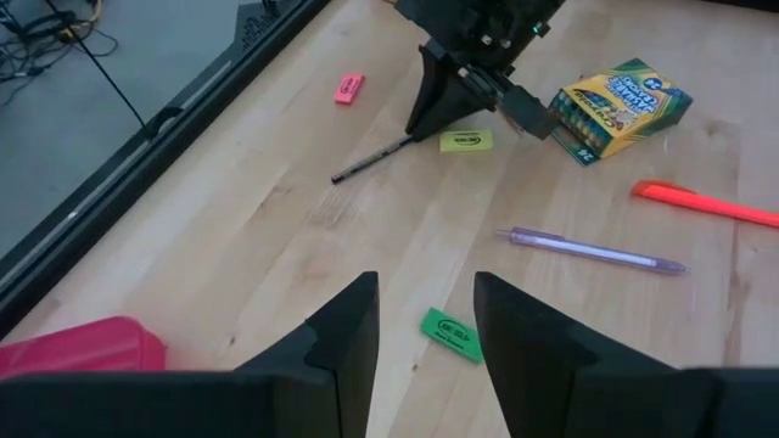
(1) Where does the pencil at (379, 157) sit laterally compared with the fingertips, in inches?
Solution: Approximately 0.9 in to the left.
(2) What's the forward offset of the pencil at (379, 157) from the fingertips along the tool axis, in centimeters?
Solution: About 27.9 cm, forward only.
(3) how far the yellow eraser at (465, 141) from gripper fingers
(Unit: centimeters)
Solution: Distance is 29.2 cm.
